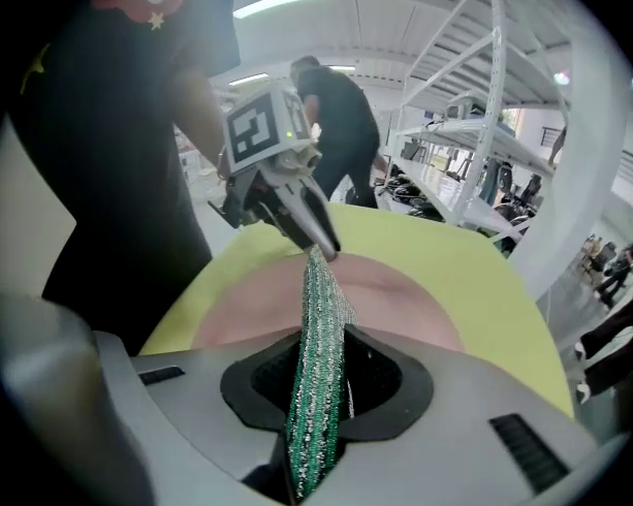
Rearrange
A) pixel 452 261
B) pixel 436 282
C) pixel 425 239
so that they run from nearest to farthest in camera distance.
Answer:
pixel 436 282
pixel 452 261
pixel 425 239

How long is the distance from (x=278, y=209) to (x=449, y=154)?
6.29m

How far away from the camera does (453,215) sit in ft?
1.75

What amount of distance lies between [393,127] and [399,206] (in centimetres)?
393.5

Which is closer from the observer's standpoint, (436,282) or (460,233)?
(436,282)

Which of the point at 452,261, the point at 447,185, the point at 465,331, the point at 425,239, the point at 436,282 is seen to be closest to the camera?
the point at 465,331

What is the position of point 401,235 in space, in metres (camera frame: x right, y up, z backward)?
(0.184, 0.037, -0.310)

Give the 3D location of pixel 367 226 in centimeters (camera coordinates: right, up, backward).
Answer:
(11.3, 5.9, -33.7)

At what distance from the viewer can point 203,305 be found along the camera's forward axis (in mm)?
174

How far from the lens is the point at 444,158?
3677 mm

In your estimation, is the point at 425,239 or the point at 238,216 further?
the point at 425,239

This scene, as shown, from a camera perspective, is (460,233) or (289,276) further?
(460,233)

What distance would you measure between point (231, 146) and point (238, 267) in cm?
16.1

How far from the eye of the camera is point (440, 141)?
3.506ft

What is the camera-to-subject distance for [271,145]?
123 millimetres

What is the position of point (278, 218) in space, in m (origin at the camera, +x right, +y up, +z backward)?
(-0.043, 0.038, -0.169)

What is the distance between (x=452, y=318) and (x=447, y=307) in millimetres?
19

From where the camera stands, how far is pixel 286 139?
119mm

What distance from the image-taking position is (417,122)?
3.25 meters

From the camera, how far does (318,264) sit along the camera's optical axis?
112 mm

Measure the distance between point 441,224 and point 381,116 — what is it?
17.637 feet

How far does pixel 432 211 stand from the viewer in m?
1.13

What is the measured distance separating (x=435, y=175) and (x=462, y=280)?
167.3cm
